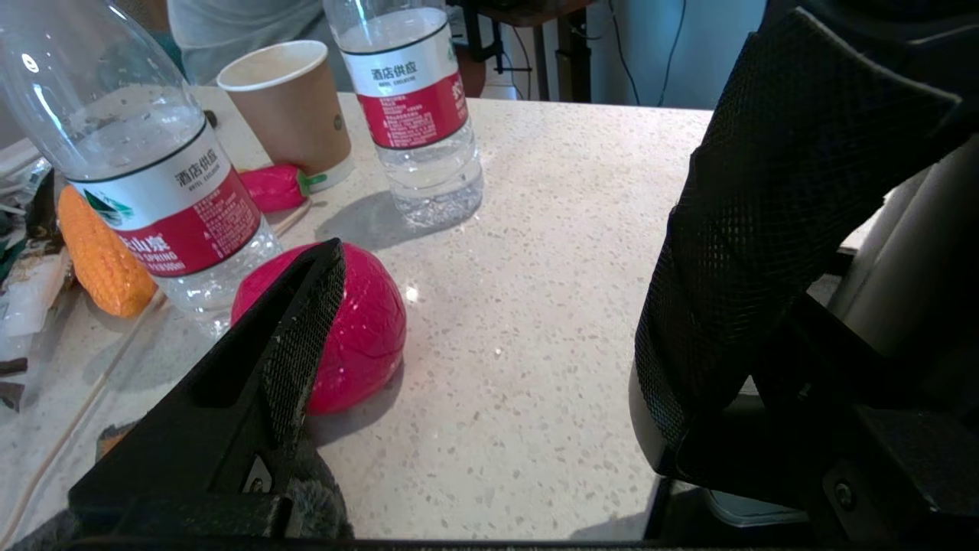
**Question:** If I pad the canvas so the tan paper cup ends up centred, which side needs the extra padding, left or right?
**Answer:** left

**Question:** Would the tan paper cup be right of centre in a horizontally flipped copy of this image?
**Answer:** yes

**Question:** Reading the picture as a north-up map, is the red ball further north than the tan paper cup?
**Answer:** no

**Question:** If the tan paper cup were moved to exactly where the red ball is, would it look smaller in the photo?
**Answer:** no

